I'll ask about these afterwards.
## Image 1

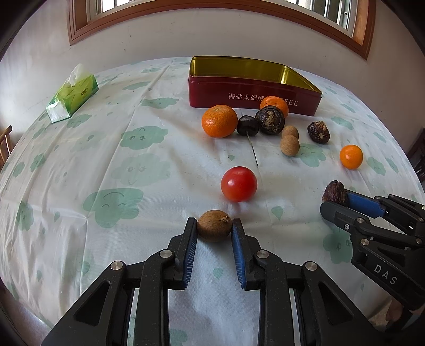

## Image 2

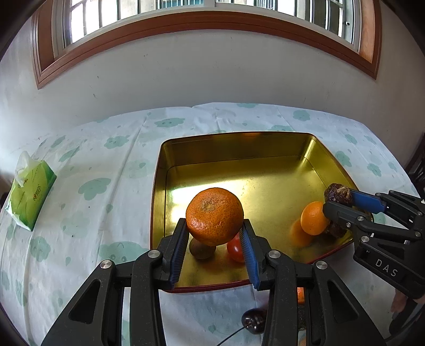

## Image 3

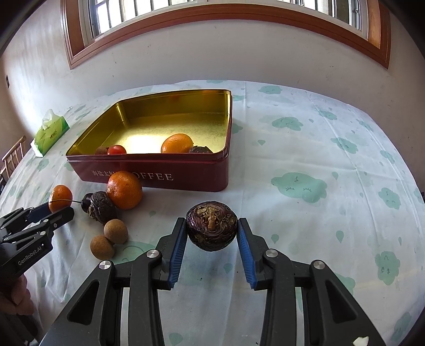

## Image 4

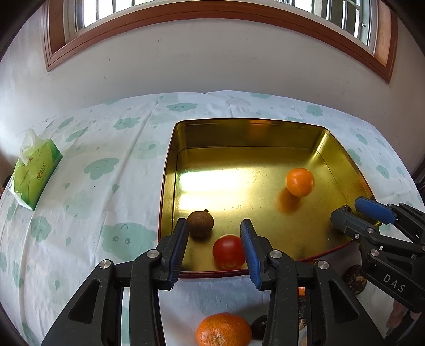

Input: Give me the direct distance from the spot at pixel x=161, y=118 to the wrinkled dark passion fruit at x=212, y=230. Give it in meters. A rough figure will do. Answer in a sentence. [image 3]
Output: Taking depth into account, the spot at pixel x=161, y=118 and the wrinkled dark passion fruit at x=212, y=230 are 0.26 m apart.
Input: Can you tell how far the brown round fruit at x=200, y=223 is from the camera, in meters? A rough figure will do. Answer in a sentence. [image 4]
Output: The distance from the camera to the brown round fruit at x=200, y=223 is 0.15 m.
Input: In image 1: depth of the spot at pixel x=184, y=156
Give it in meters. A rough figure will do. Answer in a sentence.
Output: The distance between the lens and the spot at pixel x=184, y=156 is 0.17 m.
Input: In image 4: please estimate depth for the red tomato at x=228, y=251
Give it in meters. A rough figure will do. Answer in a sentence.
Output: The estimated depth of the red tomato at x=228, y=251 from the camera is 0.12 m.
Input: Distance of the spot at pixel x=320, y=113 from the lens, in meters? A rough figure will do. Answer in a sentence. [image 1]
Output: The spot at pixel x=320, y=113 lies at roughly 0.26 m from the camera.
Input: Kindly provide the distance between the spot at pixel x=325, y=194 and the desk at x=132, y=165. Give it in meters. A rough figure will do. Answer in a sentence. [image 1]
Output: The actual distance between the spot at pixel x=325, y=194 and the desk at x=132, y=165 is close to 0.20 m.
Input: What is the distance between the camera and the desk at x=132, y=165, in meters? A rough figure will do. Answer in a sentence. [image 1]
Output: The desk at x=132, y=165 has a depth from the camera of 0.16 m.
